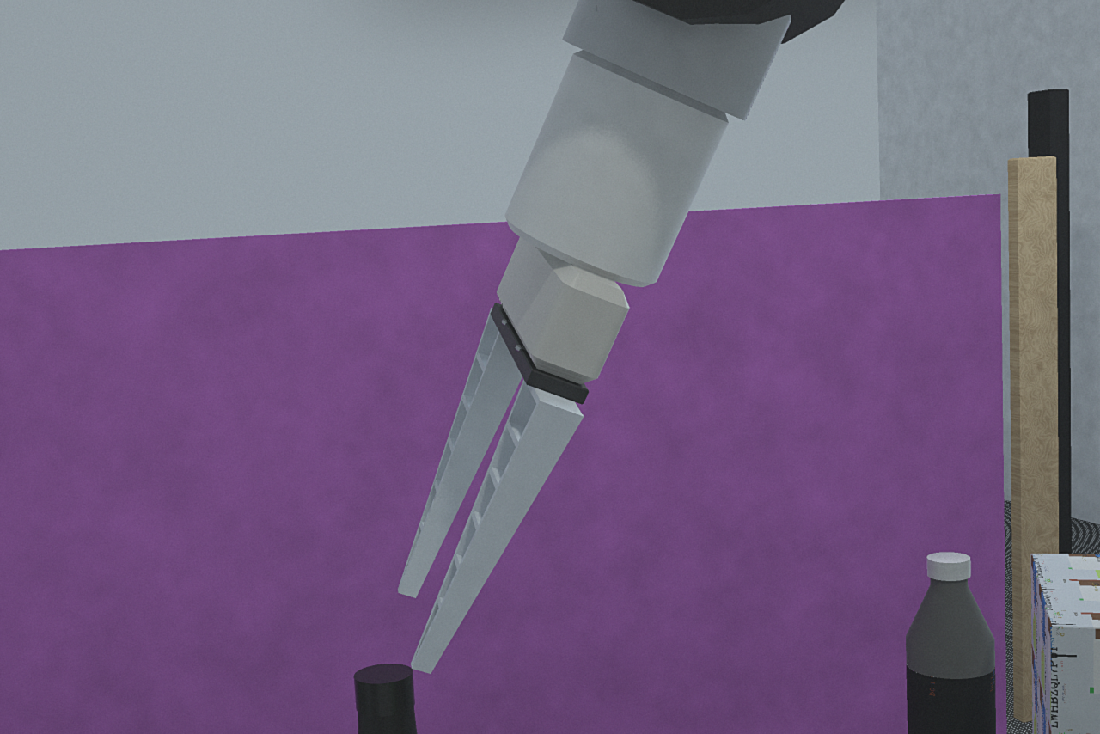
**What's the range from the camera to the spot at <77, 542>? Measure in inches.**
43.4

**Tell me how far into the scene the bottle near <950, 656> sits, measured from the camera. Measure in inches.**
38.4

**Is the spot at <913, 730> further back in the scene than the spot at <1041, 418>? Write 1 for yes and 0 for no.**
0

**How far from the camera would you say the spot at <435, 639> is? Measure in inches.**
20.9

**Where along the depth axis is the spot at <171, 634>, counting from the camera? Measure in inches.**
44.5

